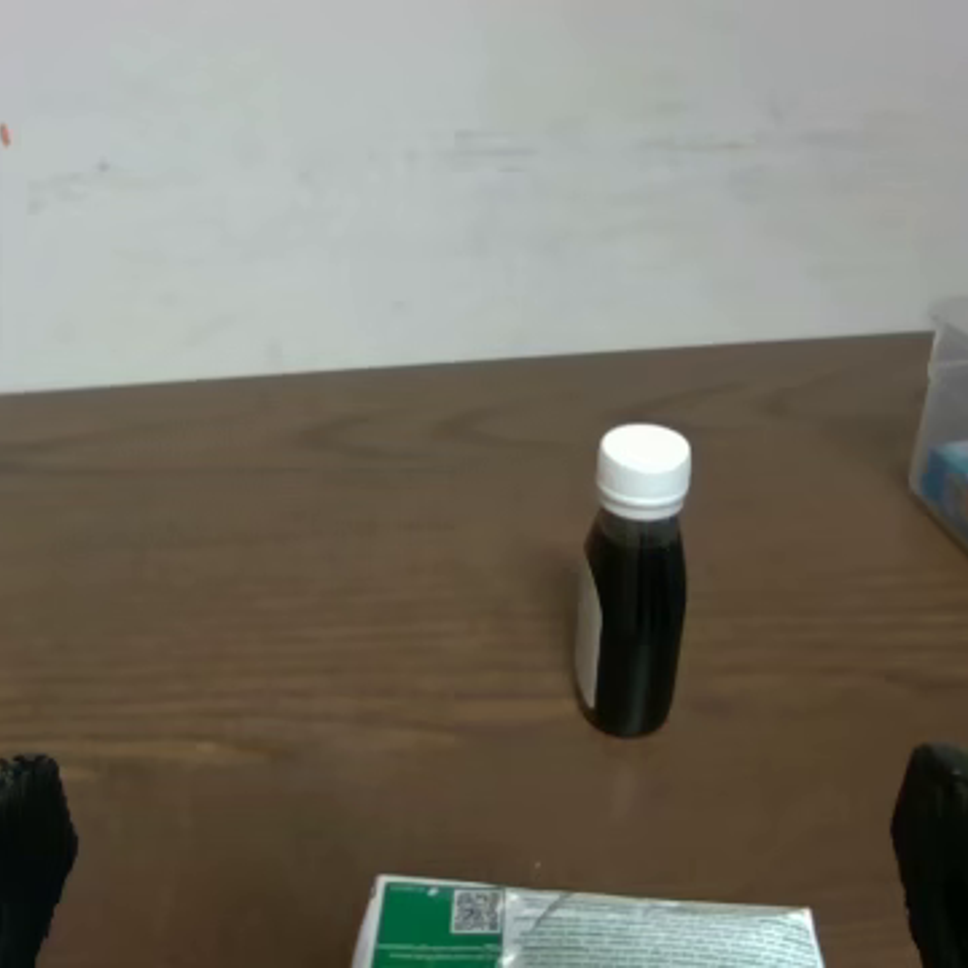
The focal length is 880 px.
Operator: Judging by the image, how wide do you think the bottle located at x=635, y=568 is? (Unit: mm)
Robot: 34
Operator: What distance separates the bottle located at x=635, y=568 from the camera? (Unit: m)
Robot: 0.29
